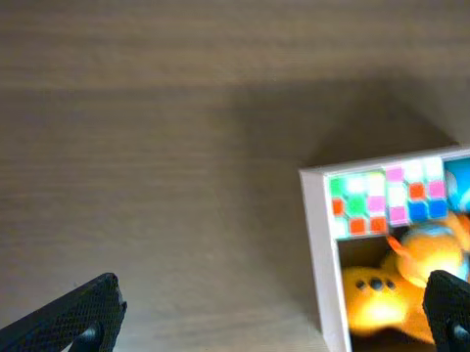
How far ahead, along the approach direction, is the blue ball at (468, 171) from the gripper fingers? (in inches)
7.6
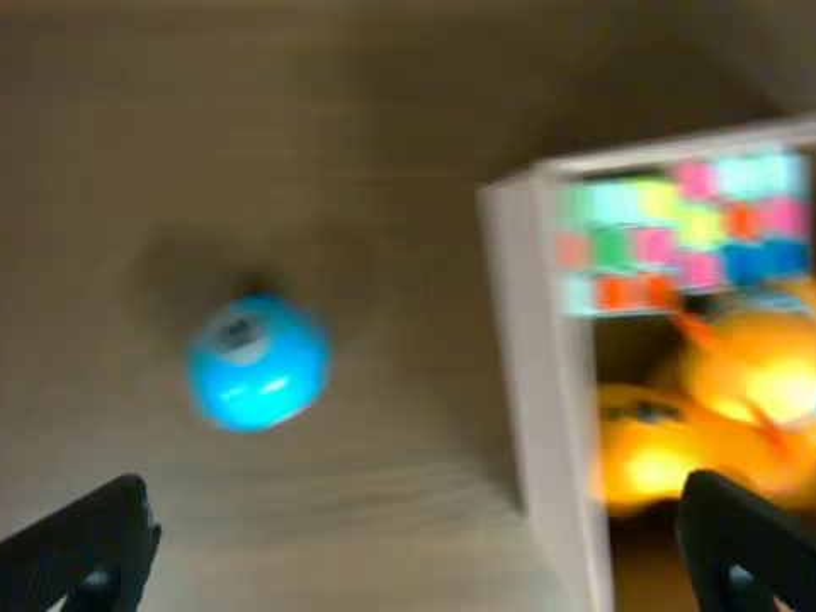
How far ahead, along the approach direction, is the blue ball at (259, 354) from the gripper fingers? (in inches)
5.0
